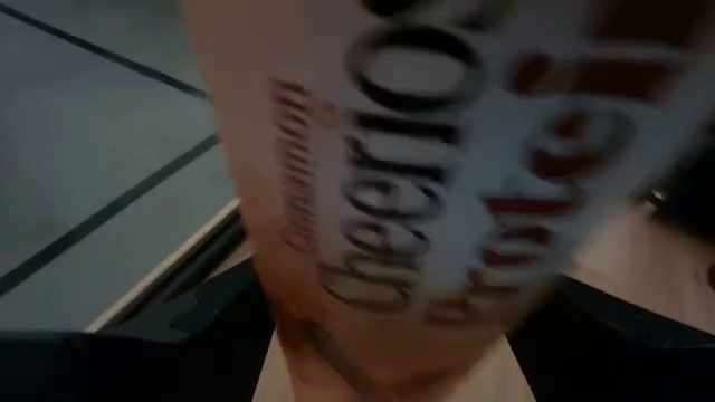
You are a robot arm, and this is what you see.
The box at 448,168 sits 65 millimetres from the gripper's fingertips.
